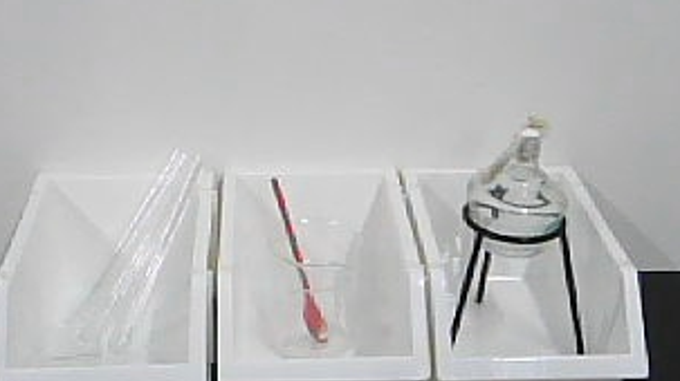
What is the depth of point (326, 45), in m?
0.939
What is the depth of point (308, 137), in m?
0.974
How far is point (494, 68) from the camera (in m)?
0.947
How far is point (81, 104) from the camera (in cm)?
94.5
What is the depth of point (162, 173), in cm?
96.8
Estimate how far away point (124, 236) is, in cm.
97.5
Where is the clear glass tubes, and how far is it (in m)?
(146, 254), 0.970 m
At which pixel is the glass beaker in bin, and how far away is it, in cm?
(310, 296), 92.7 cm
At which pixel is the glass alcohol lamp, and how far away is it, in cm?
(517, 182), 85.1 cm
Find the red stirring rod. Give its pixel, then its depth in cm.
(313, 310), 92.8 cm
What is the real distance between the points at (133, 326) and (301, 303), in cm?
14.2
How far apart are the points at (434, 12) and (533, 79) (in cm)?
10.7
